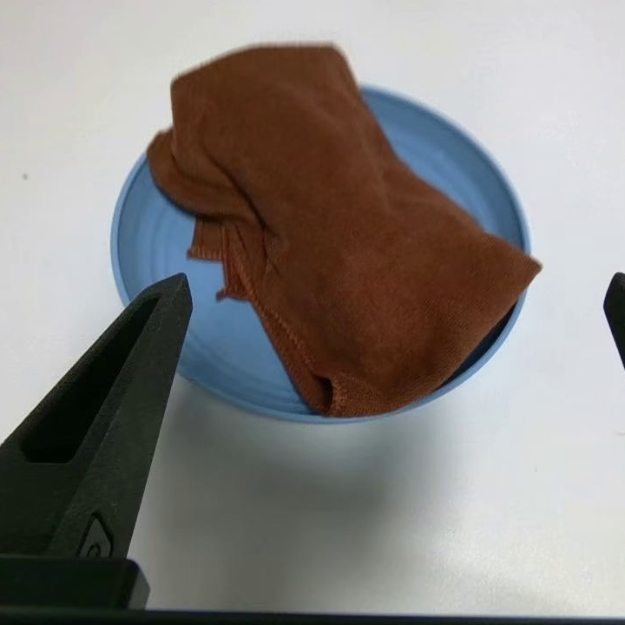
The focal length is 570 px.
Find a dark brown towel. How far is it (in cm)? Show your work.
Location: (379, 283)
Endpoints: (180, 76), (456, 368)
Apparent size = sqrt((456 - 180)^2 + (368 - 76)^2) = 402 px
Real size: about 17.8 cm
Depth = focal length * real size / apparent size = 570 * 17.8 / 402 = 25.2 cm
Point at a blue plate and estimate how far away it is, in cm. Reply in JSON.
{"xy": [228, 357], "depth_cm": 25.8}
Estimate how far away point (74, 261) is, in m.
0.281
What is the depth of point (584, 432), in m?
0.261
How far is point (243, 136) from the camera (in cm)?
24.8
